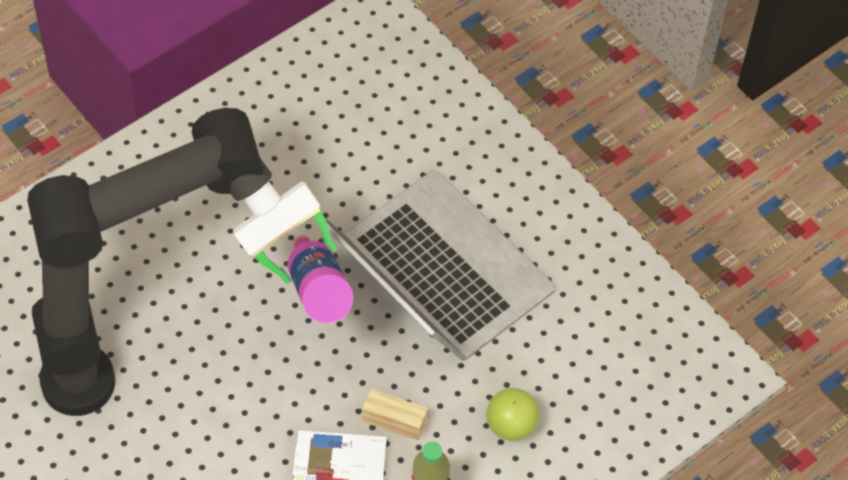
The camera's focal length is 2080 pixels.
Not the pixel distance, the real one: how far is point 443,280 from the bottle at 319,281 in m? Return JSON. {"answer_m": 0.41}
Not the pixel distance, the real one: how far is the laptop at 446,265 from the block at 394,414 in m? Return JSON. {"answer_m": 0.31}
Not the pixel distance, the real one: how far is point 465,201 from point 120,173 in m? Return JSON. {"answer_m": 0.73}
